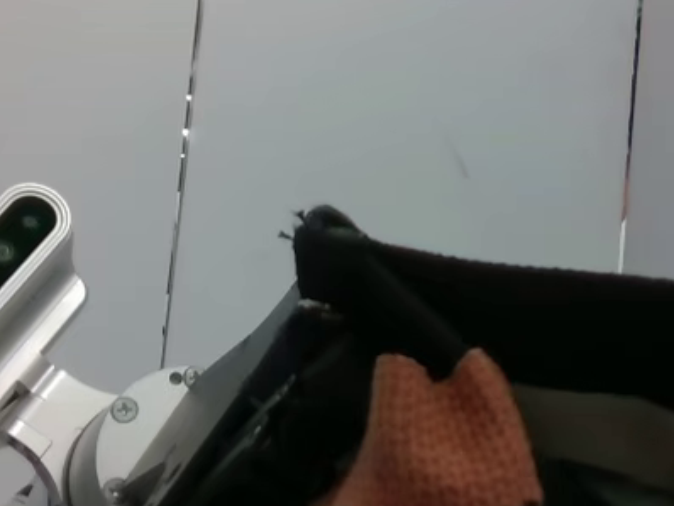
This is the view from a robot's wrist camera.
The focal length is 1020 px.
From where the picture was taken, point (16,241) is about 324 mm away.
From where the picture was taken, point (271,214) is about 810 mm away.
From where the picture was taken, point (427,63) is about 837 mm away.
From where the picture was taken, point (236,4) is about 802 mm away.
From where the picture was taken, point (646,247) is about 865 mm away.
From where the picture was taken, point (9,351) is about 334 mm away.
